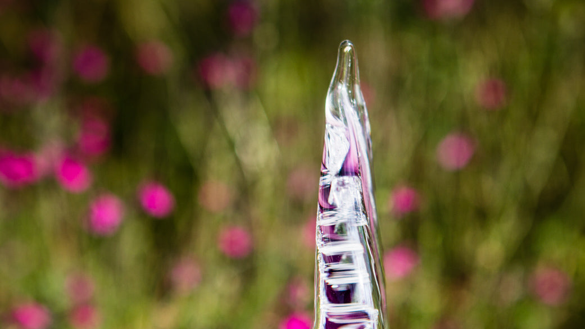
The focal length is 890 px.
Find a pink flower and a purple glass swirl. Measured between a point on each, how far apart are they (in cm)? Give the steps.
Pink flower: at (550, 286), depth: about 51.6 cm
Purple glass swirl: at (347, 266), depth: about 31.7 cm
Gap in the image plane: about 12.2 cm
Depth gap = 51.6 - 31.7 = 19.9 cm
Distance = sqrt(gap in the image plane^2 + depth gap^2) = sqrt(12.2^2 + 19.9^2) = 23.3 cm
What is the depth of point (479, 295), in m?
0.507
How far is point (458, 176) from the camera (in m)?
0.552
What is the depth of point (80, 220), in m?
0.521
